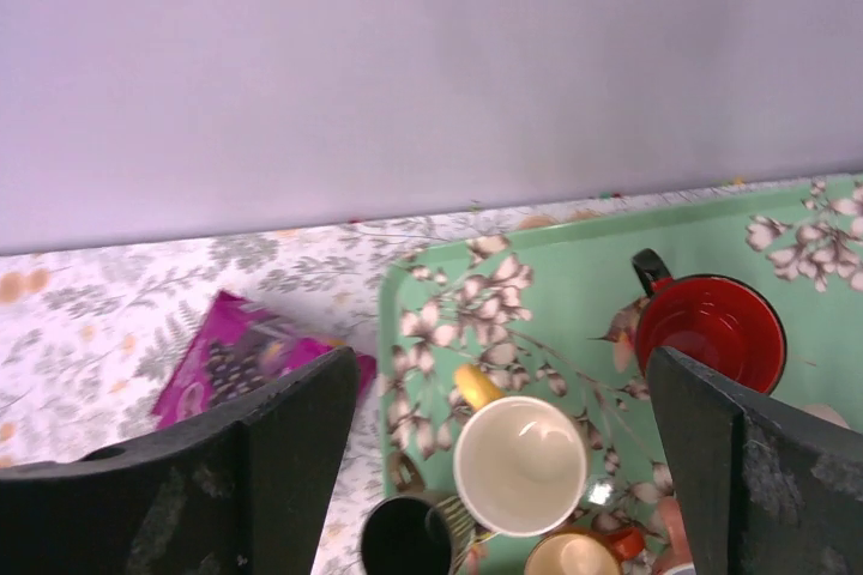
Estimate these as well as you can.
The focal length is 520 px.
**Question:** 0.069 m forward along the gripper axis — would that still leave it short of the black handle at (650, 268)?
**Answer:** Yes

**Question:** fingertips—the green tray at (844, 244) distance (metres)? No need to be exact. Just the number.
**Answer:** 0.36

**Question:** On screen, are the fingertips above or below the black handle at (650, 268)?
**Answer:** Below

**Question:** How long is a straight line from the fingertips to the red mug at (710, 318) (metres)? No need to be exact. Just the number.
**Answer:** 0.26

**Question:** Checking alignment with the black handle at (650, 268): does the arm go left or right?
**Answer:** right

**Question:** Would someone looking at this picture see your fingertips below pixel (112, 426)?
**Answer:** No

